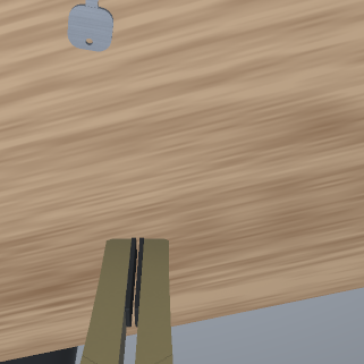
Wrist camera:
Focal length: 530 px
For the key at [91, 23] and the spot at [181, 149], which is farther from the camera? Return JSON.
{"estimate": "spot at [181, 149]"}
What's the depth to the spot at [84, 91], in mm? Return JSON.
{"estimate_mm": 319}
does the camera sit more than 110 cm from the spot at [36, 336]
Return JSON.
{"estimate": false}
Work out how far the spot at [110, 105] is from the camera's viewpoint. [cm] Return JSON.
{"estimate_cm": 32.4}
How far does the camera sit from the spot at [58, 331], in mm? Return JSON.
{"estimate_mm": 442}
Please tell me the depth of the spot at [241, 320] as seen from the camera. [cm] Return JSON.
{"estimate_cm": 168.1}
